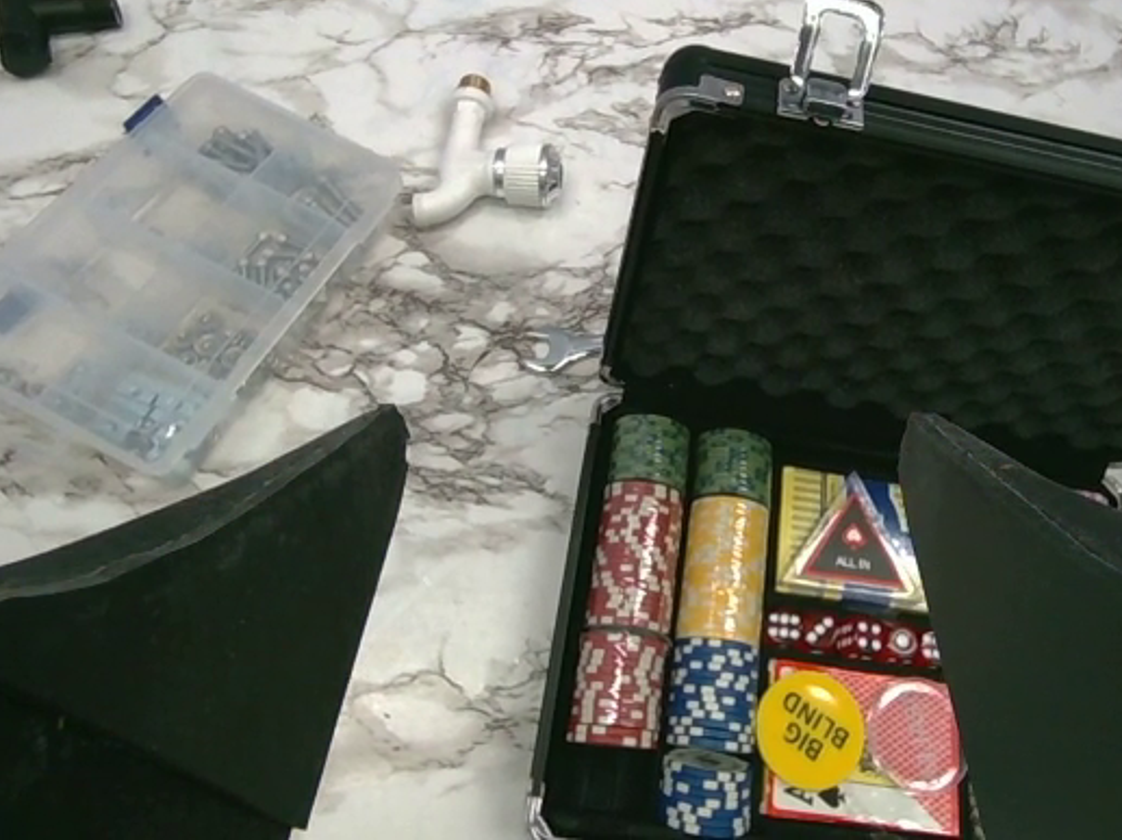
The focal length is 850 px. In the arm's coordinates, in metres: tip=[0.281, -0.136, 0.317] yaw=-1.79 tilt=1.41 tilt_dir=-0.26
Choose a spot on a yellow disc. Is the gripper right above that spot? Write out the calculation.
Yellow disc: at (808, 710)
Where the gripper would land: (557, 670)
Error right in the image ≈ 0.114 m
Error up in the image ≈ -0.015 m
Image right, in the arm's axes = (cos(yaw), sin(yaw)) = (cos(-1.79), sin(-1.79)) = (-0.217, -0.976)
Image up, in the arm's axes = (-sin(yaw), cos(yaw)) = (0.976, -0.217)
Move = error right × image right + error up × image up = 0.114 × (-0.217, -0.976) + (-0.015) × (0.976, -0.217) = (-0.039, -0.108) m
New position = tip + move = (0.281, -0.136) + (-0.039, -0.108) = (0.242, -0.244) m
Distance to move = √((-0.039)² + (-0.108)²) = 0.115 m
Lined up (within 0.02 m)? 0.115 ≥ 0.02, so no
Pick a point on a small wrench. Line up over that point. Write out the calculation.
Small wrench: at (567, 346)
Where the gripper would land: (557, 670)
Error right in the image ≈ -0.005 m
Error up in the image ≈ 0.178 m
Image right, in the arm's axes = (cos(yaw), sin(yaw)) = (cos(-1.79), sin(-1.79)) = (-0.217, -0.976)
Image up, in the arm's axes = (-sin(yaw), cos(yaw)) = (0.976, -0.217)
Move = error right × image right + error up × image up = -0.005 × (-0.217, -0.976) + 0.178 × (0.976, -0.217) = (0.175, -0.034) m
New position = tip + move = (0.281, -0.136) + (0.175, -0.034) = (0.456, -0.170) m
Distance to move = √(0.175² + (-0.034)²) = 0.178 m
Lined up before moving (within 0.02 m)? 0.178 ≥ 0.02, so no
